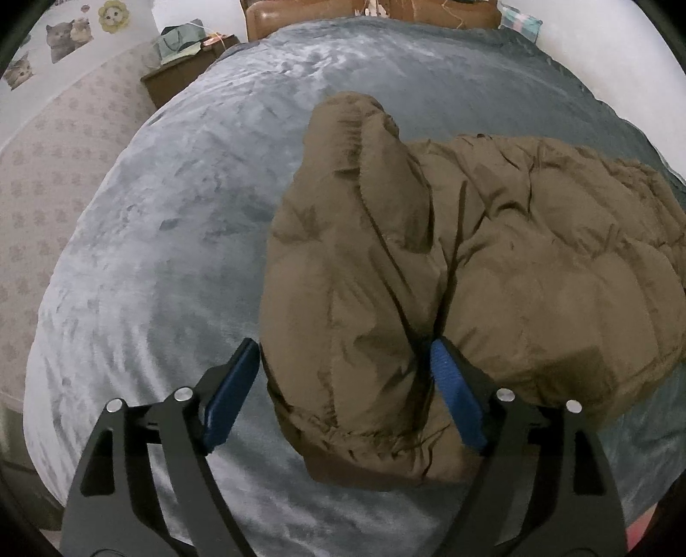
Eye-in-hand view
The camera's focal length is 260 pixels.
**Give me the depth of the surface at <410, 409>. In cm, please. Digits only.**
9.4

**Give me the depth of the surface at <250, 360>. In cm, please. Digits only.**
9.7

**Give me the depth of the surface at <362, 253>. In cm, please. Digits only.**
9.5

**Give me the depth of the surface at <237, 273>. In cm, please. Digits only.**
21.9

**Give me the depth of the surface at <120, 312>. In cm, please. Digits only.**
19.7

